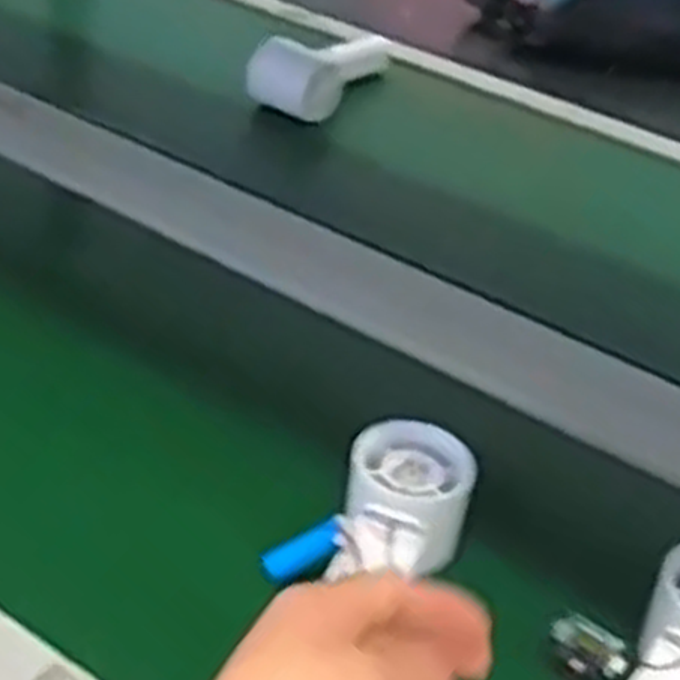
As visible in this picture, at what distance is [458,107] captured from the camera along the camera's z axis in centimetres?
111.4

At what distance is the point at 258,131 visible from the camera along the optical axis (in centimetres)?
107.7

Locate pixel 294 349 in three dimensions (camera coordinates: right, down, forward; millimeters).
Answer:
(-38, 7, 1002)

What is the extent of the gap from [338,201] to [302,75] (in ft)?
0.567

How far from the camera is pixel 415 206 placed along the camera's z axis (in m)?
1.151

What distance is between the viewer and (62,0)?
1.411 meters

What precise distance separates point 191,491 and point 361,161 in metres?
0.352

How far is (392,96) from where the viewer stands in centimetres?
110.0

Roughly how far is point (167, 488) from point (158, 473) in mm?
15

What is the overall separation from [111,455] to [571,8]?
674 millimetres

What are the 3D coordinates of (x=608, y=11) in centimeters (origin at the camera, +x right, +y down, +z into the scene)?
(27.9, -34.2, 122.3)

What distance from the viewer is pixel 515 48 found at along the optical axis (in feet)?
4.035

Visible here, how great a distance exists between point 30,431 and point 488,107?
0.517 metres

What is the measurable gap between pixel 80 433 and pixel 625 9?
2.303 ft

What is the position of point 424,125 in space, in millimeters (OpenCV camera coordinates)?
(79, -203, 1116)

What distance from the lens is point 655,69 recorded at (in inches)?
48.61

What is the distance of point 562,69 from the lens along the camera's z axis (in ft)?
4.086

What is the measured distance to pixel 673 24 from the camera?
1212 mm
